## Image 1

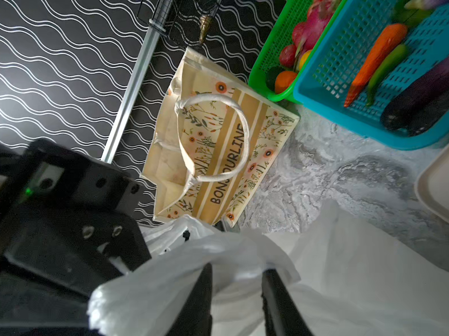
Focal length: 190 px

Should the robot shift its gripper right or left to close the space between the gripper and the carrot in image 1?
right
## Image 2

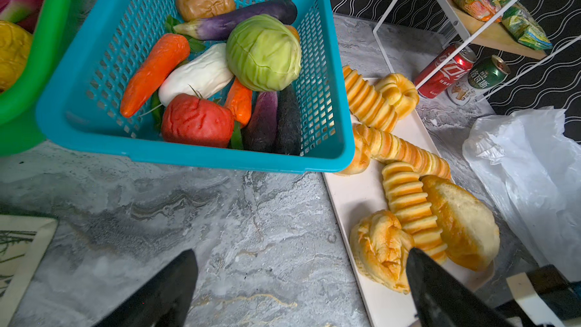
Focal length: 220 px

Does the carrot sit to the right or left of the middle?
left
